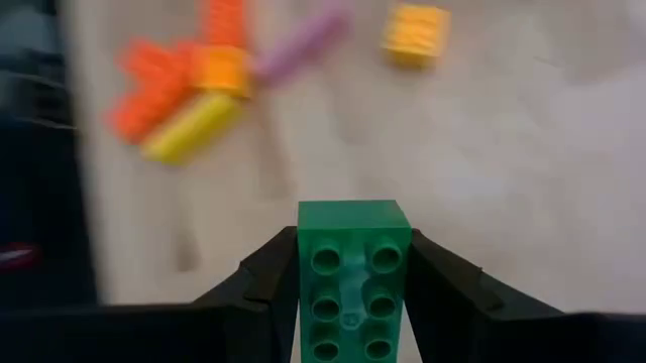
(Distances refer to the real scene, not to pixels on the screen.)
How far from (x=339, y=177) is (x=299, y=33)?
0.342 ft

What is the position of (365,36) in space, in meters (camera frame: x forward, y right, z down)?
(0.238, 0.031, -0.107)

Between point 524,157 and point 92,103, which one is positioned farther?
point 92,103

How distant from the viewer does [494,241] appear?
197 mm

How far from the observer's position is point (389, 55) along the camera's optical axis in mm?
226

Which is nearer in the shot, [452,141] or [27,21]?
[452,141]

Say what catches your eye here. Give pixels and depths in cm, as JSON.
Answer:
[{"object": "green brick", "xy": [352, 267], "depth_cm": 9.0}]

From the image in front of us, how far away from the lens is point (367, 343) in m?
0.094

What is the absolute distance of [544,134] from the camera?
0.197m

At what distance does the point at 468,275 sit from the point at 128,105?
0.942 feet

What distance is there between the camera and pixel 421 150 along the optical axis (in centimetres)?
21.7

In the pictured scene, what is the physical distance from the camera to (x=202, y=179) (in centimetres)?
26.2

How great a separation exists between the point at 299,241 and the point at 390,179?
14.2 centimetres

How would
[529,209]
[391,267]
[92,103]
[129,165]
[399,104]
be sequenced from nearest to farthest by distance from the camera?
[391,267] < [529,209] < [399,104] < [129,165] < [92,103]

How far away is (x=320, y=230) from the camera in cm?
8.6

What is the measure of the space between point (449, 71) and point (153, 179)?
0.246 m

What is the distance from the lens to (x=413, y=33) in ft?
0.681

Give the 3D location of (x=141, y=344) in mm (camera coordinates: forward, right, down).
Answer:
(35, -19, 17)
